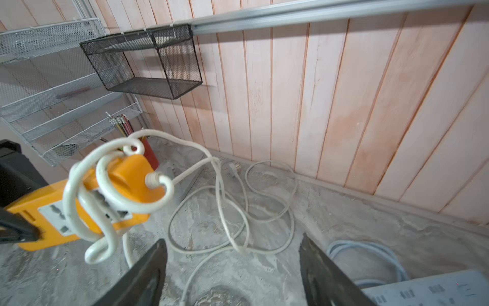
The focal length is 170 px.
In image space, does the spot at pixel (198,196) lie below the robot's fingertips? No
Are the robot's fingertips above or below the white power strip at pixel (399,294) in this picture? Above
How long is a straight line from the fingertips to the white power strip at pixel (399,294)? About 13.1 inches
